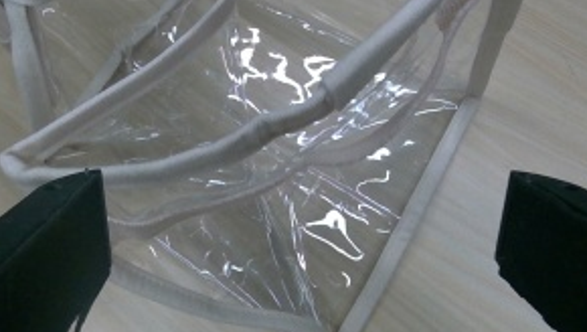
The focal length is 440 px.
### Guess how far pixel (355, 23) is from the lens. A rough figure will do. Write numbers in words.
three hundred thirty-one millimetres

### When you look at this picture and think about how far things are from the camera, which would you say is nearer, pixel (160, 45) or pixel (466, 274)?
pixel (466, 274)

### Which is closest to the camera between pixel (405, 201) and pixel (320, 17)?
pixel (405, 201)

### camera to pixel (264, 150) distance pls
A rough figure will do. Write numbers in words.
two hundred ninety-eight millimetres

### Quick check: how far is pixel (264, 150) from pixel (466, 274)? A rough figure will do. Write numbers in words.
one hundred forty-five millimetres

